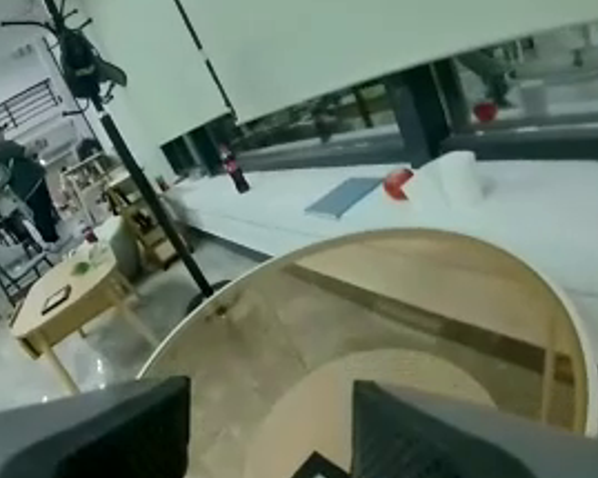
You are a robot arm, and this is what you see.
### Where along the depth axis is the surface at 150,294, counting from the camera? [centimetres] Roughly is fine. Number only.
198

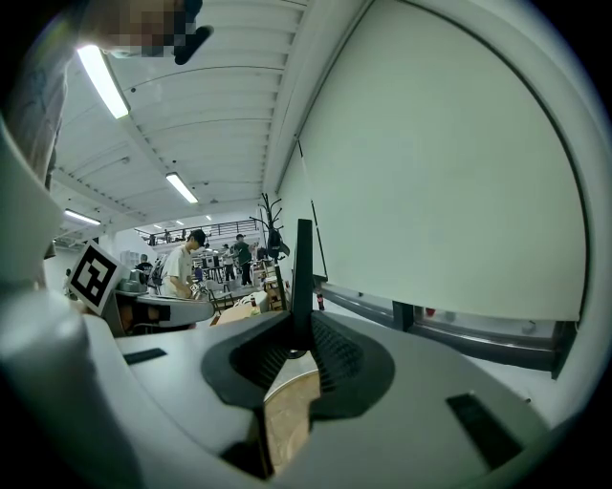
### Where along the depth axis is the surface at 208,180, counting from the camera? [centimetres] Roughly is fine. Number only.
265

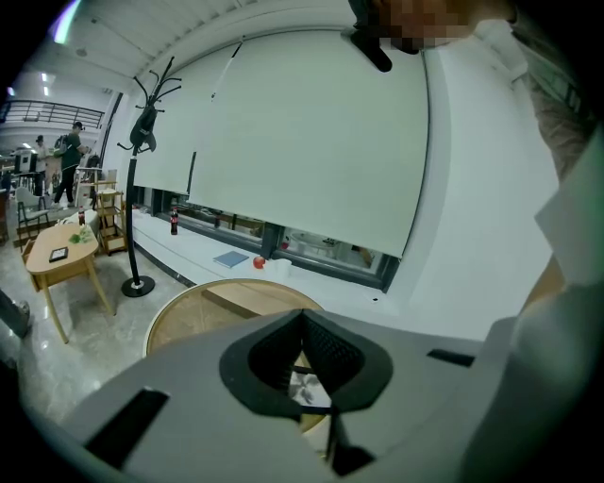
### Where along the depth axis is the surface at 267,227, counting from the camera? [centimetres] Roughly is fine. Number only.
99

